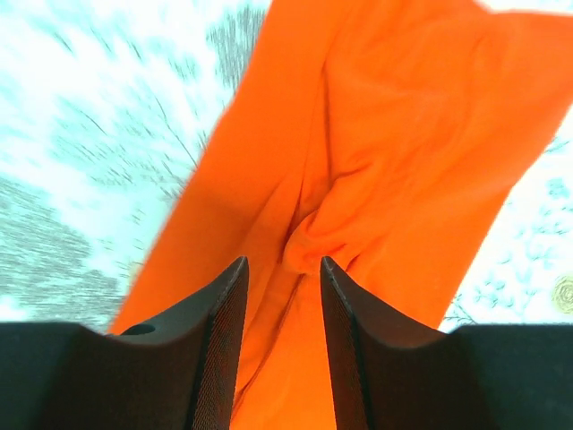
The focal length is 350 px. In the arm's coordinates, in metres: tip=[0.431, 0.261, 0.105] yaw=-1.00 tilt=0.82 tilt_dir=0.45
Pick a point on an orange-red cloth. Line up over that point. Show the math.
Orange-red cloth: at (377, 136)
Where the gripper would land: (267, 238)
Offset right in the picture ≈ 0.071 m
Offset up in the picture ≈ 0.068 m
Picture right, in the arm's axes = (cos(yaw), sin(yaw)) = (cos(-1.00), sin(-1.00)) = (0.540, -0.841)
Picture up, in the arm's axes = (-sin(yaw), cos(yaw)) = (0.841, 0.540)
Move = offset right · picture right + offset up · picture up = 0.071 · (0.540, -0.841) + 0.068 · (0.841, 0.540) = (0.096, -0.023) m
Goal = tip + move = (0.431, 0.261) + (0.096, -0.023) = (0.527, 0.238) m
Distance to move = √(0.096² + (-0.023)²) = 0.099 m
Lined up before moving (within 0.02 m)? 0.099 ≥ 0.02, so no
